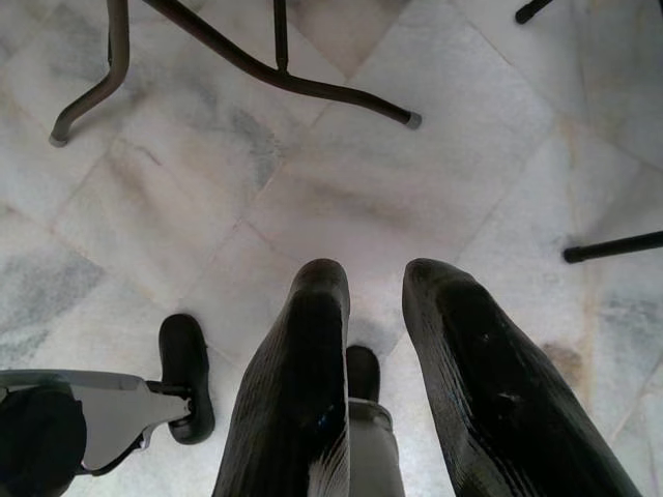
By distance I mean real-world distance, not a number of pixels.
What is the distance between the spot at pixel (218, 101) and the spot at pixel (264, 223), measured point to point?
~23.8cm
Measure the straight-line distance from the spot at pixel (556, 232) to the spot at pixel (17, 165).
~93.7cm
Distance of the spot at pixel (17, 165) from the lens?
~74.5cm
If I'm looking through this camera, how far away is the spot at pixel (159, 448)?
~65.4cm
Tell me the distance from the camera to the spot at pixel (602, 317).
~64.6cm
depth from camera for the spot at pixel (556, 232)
~66.6cm
